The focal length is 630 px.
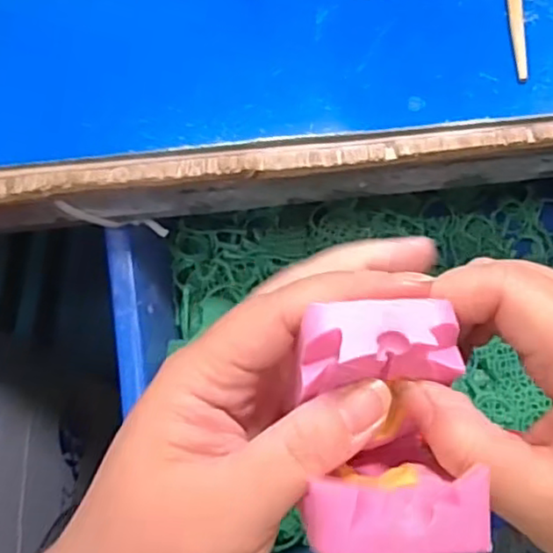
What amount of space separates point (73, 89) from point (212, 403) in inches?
7.04

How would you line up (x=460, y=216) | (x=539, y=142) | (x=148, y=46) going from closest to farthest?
(x=539, y=142) < (x=148, y=46) < (x=460, y=216)

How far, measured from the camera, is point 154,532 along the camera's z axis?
0.183 m

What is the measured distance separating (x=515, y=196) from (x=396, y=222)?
80mm

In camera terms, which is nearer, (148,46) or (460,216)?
(148,46)

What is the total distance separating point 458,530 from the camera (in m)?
0.162

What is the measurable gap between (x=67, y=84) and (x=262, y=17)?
97mm

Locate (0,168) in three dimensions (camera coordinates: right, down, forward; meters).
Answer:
(-0.121, -0.051, 0.290)

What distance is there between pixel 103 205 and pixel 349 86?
0.130 meters

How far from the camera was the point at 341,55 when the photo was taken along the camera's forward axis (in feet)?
0.916

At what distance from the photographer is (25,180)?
284 millimetres

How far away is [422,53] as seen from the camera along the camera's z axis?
27.3 centimetres

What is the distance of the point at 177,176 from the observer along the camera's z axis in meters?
0.277

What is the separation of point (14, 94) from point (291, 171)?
13.8cm

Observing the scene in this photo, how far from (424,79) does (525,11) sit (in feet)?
0.198

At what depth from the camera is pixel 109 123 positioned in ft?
0.938

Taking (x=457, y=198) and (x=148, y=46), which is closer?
(x=148, y=46)

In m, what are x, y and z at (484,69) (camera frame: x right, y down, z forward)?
(0.093, -0.093, 0.263)

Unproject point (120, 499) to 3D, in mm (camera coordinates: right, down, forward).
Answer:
(-41, 58, 188)

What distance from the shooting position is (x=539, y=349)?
17.5 cm

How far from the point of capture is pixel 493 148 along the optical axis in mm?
259

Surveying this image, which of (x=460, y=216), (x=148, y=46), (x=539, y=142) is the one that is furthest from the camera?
(x=460, y=216)
